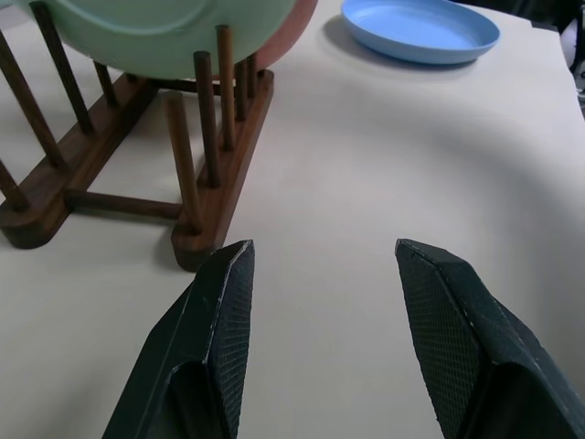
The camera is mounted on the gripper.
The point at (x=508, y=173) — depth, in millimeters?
279 millimeters
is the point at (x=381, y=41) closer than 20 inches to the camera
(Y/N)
Y
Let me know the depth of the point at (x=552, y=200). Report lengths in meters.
0.261 meters
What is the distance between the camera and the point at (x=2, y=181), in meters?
0.186 meters
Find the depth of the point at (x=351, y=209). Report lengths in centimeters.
23.8 centimeters
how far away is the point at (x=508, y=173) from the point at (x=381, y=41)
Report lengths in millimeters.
203 millimeters
